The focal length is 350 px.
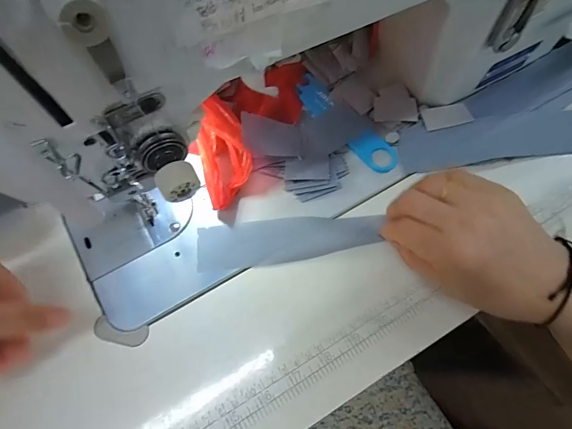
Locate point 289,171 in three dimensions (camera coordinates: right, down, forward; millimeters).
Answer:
(3, -36, 302)

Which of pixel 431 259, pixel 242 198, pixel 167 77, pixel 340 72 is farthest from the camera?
pixel 340 72

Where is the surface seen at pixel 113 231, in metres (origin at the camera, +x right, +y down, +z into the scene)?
(-0.143, 0.015, 0.290)

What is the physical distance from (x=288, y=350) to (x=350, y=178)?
0.15 meters

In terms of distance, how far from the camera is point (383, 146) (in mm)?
315

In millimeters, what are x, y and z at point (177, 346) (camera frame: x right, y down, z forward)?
(-82, 100, 261)

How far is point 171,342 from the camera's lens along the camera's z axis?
10.31 inches

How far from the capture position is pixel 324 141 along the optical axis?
1.045 ft

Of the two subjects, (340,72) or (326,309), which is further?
(340,72)

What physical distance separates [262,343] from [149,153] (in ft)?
0.53

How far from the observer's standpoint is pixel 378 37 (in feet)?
1.10

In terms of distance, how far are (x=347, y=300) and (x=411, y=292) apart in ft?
0.17

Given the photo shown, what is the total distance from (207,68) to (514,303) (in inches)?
8.68

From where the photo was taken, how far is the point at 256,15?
146 mm

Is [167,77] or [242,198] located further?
[242,198]

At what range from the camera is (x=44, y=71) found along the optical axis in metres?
0.13

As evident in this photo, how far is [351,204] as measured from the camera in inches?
11.76

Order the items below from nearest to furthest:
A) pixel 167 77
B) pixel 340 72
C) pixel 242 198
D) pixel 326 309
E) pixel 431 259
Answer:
pixel 167 77 → pixel 431 259 → pixel 326 309 → pixel 242 198 → pixel 340 72

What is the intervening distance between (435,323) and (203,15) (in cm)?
25.2

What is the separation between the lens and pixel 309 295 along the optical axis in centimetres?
27.0

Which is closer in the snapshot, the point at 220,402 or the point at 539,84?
the point at 220,402

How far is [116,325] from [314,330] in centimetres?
15.1

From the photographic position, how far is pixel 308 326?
263 millimetres
